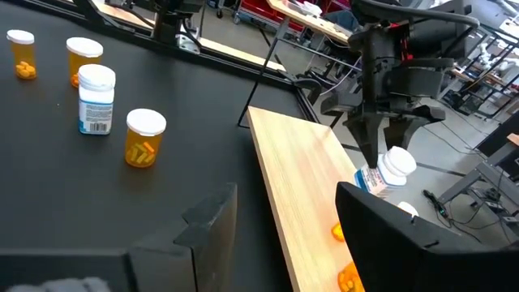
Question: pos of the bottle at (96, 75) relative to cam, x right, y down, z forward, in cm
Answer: (-20.0, -8.7, 31.5)

